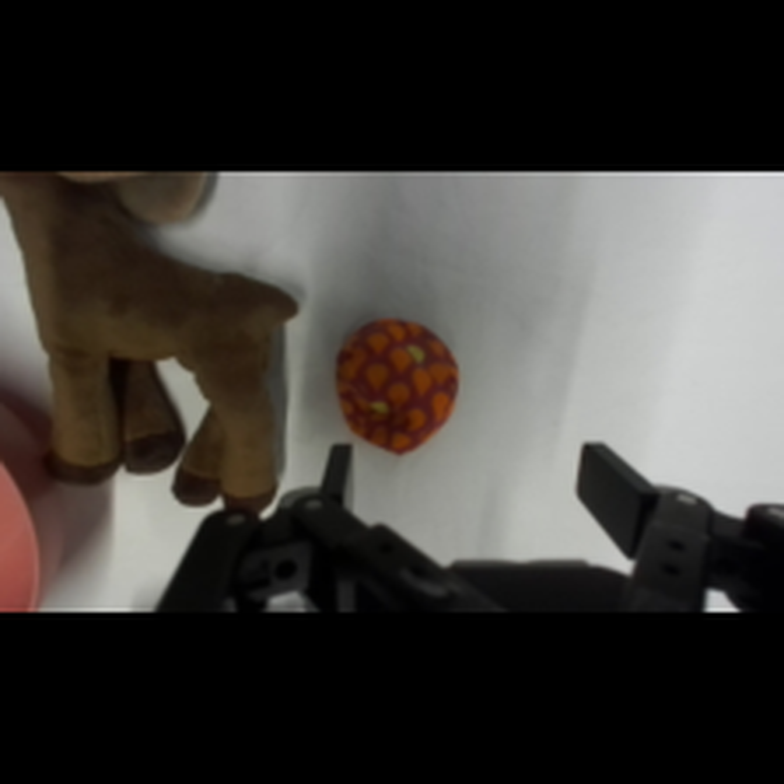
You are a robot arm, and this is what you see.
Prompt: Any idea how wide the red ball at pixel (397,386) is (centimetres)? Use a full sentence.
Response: A gripper closing on the red ball at pixel (397,386) needs an opening of about 6cm.

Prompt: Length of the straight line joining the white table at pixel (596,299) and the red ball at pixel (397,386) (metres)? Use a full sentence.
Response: The Euclidean distance from the white table at pixel (596,299) to the red ball at pixel (397,386) measures 0.14m.

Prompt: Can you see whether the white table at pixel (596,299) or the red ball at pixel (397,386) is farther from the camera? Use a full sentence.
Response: Seen from the camera, of the white table at pixel (596,299) and the red ball at pixel (397,386) the further one is the white table.

